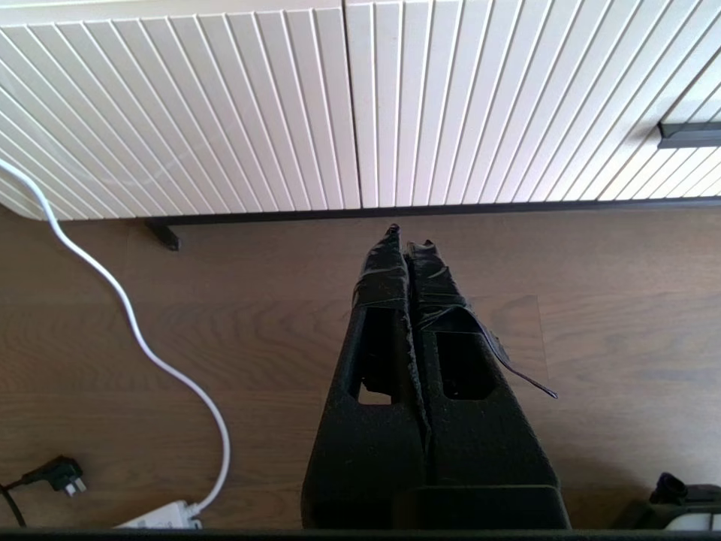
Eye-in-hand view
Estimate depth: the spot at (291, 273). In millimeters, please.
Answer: The depth is 766 millimeters.
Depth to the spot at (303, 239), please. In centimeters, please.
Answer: Roughly 79 centimeters.
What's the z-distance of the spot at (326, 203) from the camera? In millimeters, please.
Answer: Estimated at 616 millimeters.
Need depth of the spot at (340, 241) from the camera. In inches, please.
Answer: Maybe 31 inches.
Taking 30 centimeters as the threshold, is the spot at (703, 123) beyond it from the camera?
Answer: yes
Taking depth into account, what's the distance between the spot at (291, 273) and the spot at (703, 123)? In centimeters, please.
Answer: Around 55 centimeters, point to point.
